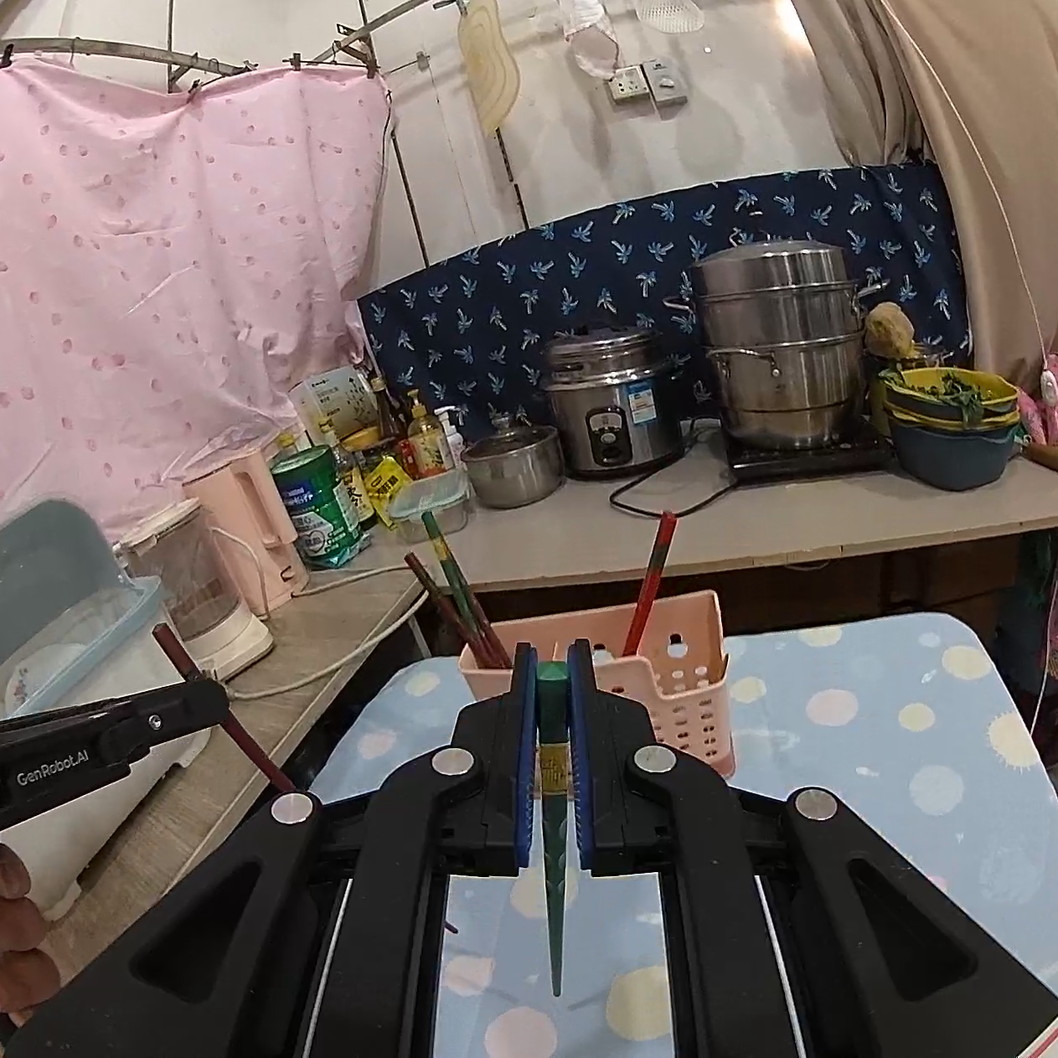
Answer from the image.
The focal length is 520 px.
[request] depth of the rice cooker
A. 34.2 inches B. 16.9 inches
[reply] A. 34.2 inches
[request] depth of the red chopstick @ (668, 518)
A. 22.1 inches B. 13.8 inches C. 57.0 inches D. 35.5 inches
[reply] B. 13.8 inches
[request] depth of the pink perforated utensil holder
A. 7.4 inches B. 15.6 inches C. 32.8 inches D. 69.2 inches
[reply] B. 15.6 inches
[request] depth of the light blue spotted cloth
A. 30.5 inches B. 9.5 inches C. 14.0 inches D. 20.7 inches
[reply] C. 14.0 inches
